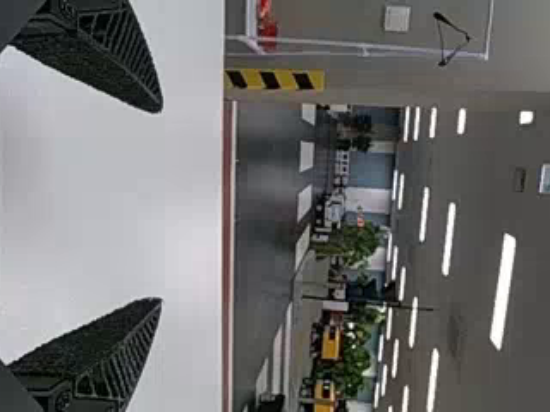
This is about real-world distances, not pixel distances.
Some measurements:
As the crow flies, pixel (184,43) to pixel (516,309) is 4.1 meters.
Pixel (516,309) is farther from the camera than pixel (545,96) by 1.6 meters.
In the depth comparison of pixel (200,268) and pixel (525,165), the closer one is pixel (200,268).
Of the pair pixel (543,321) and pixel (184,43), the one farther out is pixel (543,321).
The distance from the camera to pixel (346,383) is 8.6 meters.
